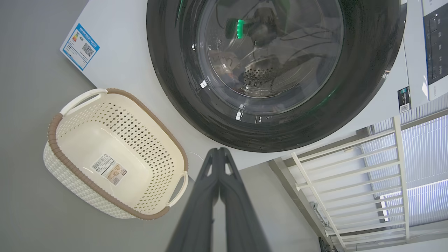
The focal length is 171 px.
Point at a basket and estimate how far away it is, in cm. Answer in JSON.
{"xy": [104, 140], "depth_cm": 43.6}
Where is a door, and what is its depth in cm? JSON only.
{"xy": [175, 88], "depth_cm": 37.2}
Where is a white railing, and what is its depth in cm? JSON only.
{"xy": [355, 167], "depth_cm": 142.0}
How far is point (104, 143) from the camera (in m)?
0.431
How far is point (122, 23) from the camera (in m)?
0.342
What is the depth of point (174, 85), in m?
0.370
